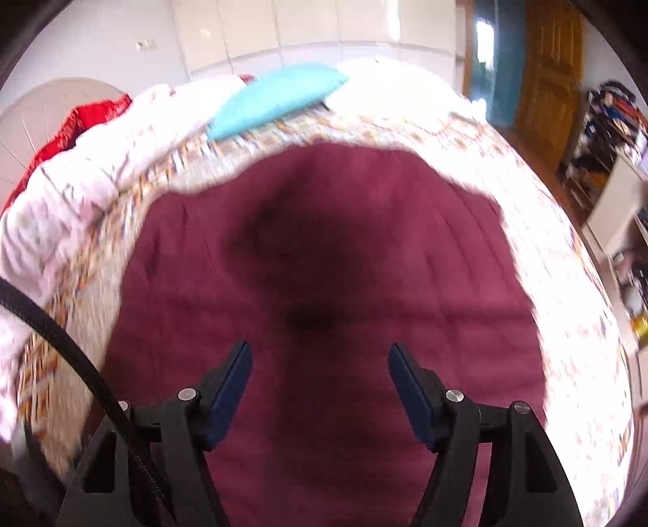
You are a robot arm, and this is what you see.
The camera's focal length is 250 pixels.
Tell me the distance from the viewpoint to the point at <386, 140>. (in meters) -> 0.471 m
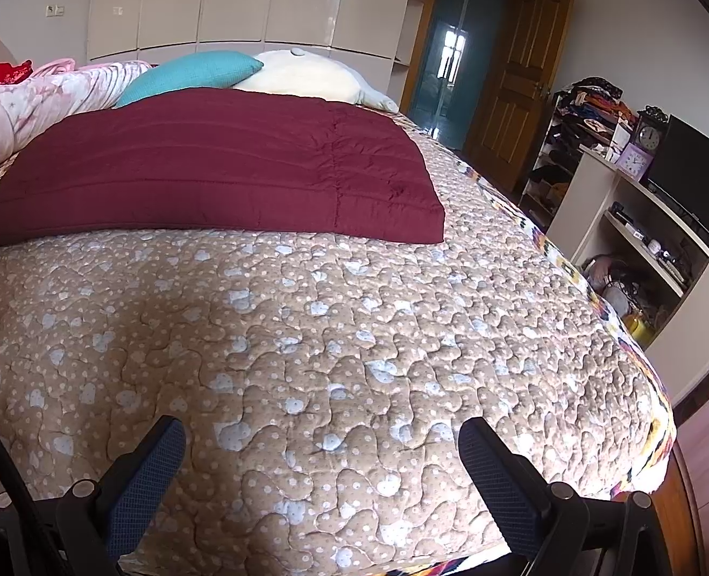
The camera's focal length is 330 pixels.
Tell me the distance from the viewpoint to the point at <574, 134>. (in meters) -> 1.632 m
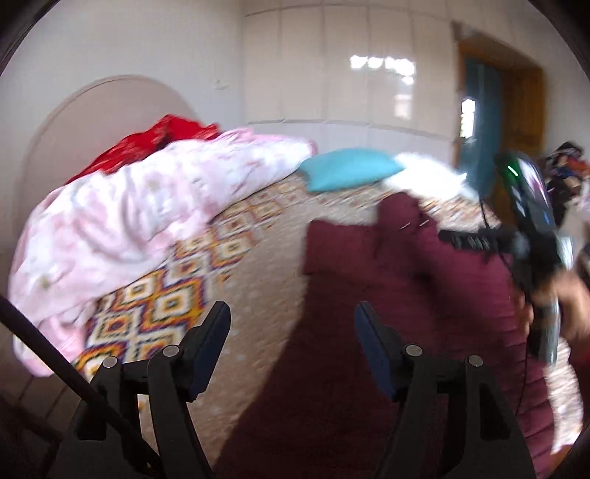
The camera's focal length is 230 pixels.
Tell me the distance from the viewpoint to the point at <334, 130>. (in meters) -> 1.949 m
